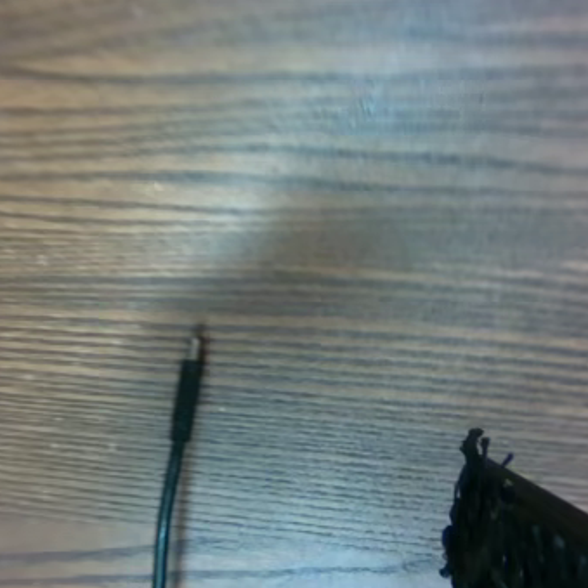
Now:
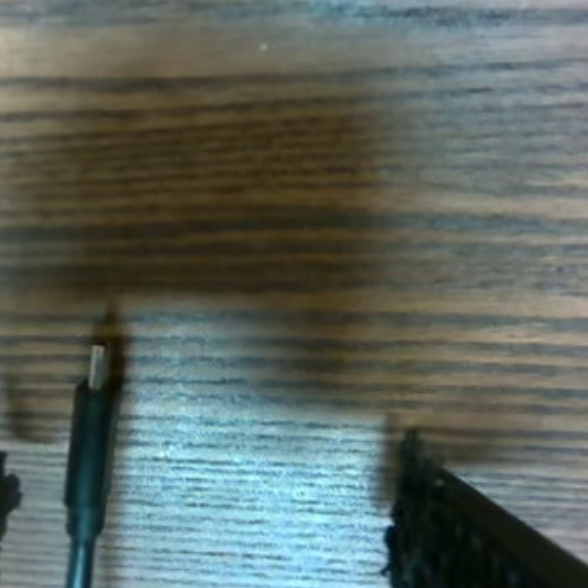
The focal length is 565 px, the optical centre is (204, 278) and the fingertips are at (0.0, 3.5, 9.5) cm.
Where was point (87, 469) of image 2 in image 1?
[182, 410]
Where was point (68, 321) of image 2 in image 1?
[173, 327]
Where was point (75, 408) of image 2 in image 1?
[178, 376]
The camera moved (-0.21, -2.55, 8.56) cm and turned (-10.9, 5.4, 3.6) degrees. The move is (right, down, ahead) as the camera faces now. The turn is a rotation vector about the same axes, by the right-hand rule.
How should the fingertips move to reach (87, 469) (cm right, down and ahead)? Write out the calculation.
Same point in image 1: (182, 410)
Lens distortion: small
Without the rotation = (182, 410) rotated by (10.9, -5.4, -3.6) degrees = (134, 304)
Parallax in y = 304 - 469 = -165 px
Pixels from centre = 304 - 278 = 26 px
Depth = (focal length * move down - pixels from centre * move ahead) / parallax = (565 * (-2.55) - 26 * 8.56) / (-165) = (-1440.75 - 222.56) / (-165) = -1663.31 / (-165) = 10.1 cm
Right of the camera = (x - centre x) * depth / focal length = (87 - 204) * 10.1 / 565 = -2.1 cm
Down from the camera = (y - centre y) * depth / focal length = (469 - 278) * 10.1 / 565 = 3.4 cm
From the fingertips = (right, down, depth) - fingertips = (-2.1, 3.4, 10.1) - (0.0, 3.5, 9.5) = (-2.1, -0.1, 0.6) cm
Would the fingertips close on that exact spot? maybe
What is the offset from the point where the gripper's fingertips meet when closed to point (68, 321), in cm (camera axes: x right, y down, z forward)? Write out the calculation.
Same point in image 1: (173, 327)
Lens distortion: small
Without the rotation = (173, 327) rotated by (10.9, -5.4, -3.6) degrees = (119, 223)
Parallax in y = 223 - 321 = -98 px
Pixels from centre = 223 - 278 = -55 px
Depth = (focal length * move down - pixels from centre * move ahead) / parallax = (565 * (-2.55) - (-55) * 8.56) / (-98) = (-1440.75 - (-470.8)) / (-98) = -969.95 / (-98) = 9.9 cm
Right of the camera = (x - centre x) * depth / focal length = (68 - 204) * 9.9 / 565 = -2.4 cm
Down from the camera = (y - centre y) * depth / focal length = (321 - 278) * 9.9 / 565 = 0.8 cm
From the fingertips = (right, down, depth) - fingertips = (-2.4, 0.8, 9.9) - (0.0, 3.5, 9.5) = (-2.4, -2.7, 0.4) cm
Would the fingertips close on that exact spot? no
